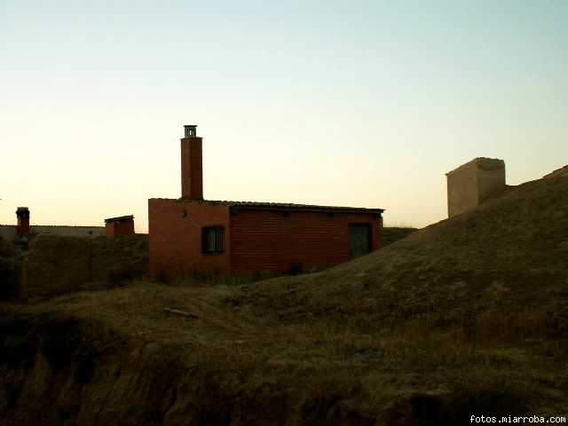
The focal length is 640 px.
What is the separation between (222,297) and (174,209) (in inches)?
382

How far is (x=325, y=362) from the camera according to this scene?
833 cm

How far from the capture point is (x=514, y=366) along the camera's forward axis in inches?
307

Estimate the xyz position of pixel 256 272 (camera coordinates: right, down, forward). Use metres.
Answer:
(-0.90, 1.98, 21.17)

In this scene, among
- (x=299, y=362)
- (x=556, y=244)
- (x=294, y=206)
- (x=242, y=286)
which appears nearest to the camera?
(x=299, y=362)

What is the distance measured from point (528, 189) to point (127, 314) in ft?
34.4

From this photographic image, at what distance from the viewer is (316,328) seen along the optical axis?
1175 centimetres

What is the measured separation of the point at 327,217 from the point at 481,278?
11.3m

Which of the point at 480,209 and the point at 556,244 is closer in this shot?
the point at 556,244

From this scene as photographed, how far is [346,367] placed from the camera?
25.9 feet

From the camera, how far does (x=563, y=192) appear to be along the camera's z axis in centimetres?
1541

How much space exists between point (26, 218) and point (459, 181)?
20685mm

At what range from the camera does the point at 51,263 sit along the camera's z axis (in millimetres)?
16797

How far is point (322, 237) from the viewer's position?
23312 mm

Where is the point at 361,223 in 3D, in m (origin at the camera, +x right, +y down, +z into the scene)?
(2.99, 0.39, 24.66)

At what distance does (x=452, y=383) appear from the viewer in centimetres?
676

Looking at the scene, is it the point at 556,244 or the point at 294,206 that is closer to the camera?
the point at 556,244

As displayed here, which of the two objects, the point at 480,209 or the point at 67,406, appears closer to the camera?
the point at 67,406

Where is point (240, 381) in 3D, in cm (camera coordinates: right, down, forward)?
(-55, 215, 816)

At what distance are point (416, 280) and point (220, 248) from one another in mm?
9442

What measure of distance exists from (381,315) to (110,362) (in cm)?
504

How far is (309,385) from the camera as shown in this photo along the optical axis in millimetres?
7418

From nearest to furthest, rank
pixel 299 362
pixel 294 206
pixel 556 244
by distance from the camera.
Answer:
pixel 299 362 → pixel 556 244 → pixel 294 206
